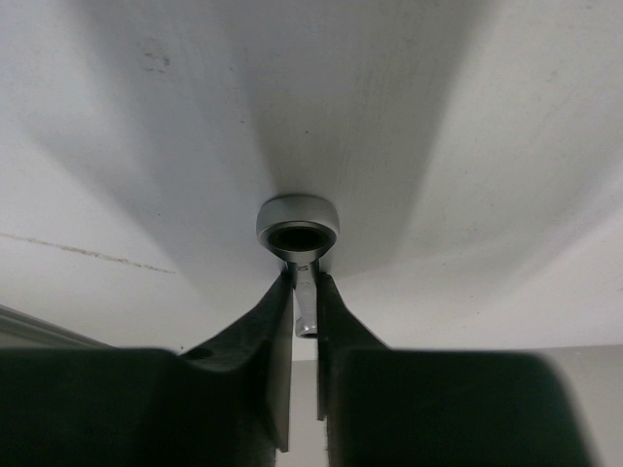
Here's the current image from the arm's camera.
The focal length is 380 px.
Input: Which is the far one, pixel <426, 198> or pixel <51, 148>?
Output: Pixel <426, 198> is further.
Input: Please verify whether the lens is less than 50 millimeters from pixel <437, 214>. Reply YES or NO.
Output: NO
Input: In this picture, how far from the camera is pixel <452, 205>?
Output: Depth: 104 millimeters.
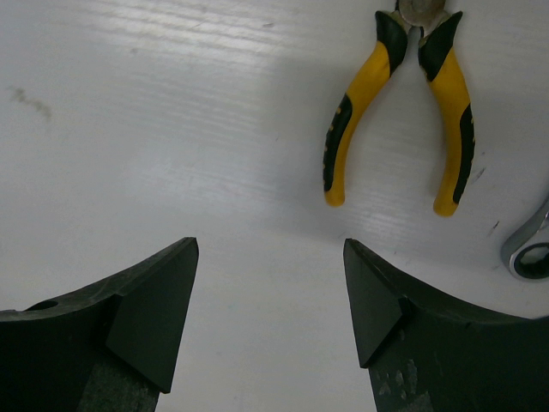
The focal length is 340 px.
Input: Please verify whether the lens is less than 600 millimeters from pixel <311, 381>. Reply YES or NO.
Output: YES
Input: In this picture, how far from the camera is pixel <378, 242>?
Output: Depth: 213 millimeters.
